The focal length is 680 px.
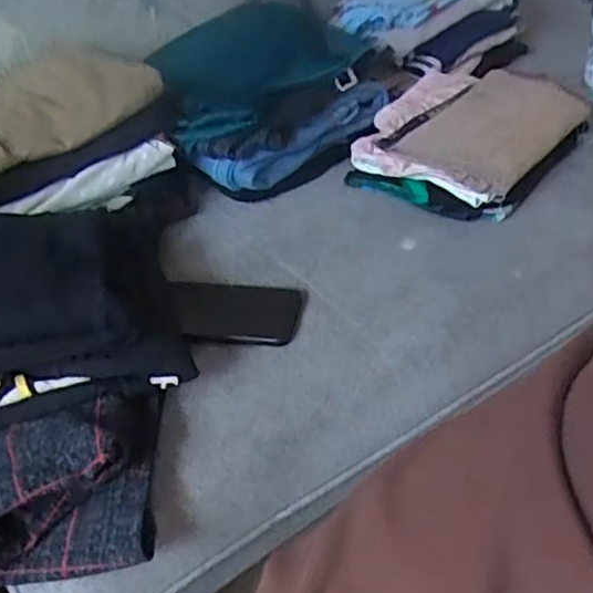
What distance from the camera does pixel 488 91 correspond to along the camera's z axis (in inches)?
34.97

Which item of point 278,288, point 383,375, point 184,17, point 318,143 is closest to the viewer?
point 383,375

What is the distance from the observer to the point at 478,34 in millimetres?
1058

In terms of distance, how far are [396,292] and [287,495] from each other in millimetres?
235

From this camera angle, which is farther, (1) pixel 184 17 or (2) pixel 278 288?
(1) pixel 184 17

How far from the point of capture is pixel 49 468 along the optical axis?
52.2 centimetres

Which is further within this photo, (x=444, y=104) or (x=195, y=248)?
(x=444, y=104)

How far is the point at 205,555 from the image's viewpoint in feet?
1.892

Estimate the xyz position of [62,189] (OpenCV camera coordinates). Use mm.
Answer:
(-258, -117, 761)

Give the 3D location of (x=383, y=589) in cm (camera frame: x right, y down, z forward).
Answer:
(3.0, 10.1, 23.1)

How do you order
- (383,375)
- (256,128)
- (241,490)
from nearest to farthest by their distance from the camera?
(241,490) < (383,375) < (256,128)

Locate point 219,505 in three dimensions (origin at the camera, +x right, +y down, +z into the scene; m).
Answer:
(-0.066, 0.180, 0.577)

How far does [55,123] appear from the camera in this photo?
0.784 metres

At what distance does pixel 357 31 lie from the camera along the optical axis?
3.412 feet

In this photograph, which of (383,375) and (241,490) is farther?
(383,375)

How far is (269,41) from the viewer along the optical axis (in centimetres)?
93.9

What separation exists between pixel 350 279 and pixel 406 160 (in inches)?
6.81

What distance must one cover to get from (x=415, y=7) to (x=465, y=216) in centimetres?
40.9

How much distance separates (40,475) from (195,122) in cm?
45.5

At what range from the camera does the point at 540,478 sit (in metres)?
0.207

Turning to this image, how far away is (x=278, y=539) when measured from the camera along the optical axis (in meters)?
0.616

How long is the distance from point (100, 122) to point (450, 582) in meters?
0.704

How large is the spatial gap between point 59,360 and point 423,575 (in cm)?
41.2
